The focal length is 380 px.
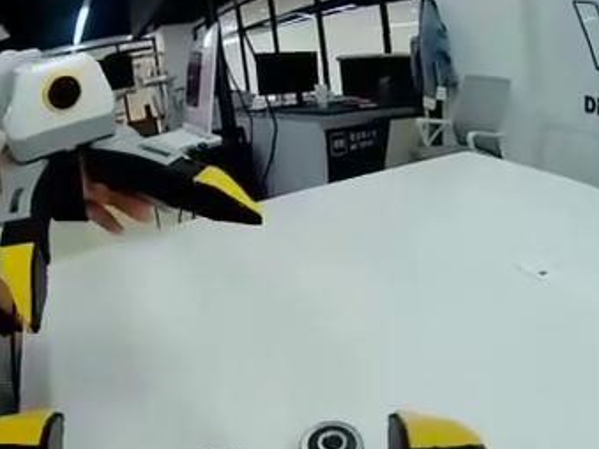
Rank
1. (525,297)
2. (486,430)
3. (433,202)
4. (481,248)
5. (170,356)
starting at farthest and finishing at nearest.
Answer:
(433,202)
(481,248)
(525,297)
(170,356)
(486,430)

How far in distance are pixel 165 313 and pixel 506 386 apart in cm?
35.0

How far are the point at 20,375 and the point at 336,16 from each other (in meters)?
4.150

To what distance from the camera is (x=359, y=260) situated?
48.3 cm

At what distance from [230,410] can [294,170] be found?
213.2 cm

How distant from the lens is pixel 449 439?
0.388 feet

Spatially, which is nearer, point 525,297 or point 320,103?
point 525,297

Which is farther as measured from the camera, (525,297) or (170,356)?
(525,297)

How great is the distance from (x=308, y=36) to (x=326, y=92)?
2.117 m

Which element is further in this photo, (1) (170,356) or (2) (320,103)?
(2) (320,103)

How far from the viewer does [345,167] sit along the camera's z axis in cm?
224.4

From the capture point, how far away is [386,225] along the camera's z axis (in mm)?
582

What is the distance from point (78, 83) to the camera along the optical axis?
19.2cm

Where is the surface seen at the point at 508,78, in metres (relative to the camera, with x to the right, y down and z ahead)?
(1.368, -0.903, 1.986)

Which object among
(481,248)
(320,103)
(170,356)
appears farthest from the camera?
(320,103)

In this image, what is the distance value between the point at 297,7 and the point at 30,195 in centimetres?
450.4

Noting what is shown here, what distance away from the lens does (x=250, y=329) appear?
14.03 inches

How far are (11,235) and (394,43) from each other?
144.86 inches

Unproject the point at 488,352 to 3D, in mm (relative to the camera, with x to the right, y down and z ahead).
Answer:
(183, 113, 305)

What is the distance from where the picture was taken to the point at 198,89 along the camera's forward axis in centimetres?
77.0

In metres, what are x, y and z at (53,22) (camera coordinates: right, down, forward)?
(-2.968, -2.723, 3.556)

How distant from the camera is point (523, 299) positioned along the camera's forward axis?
0.375 m

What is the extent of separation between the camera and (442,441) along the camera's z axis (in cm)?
11.8
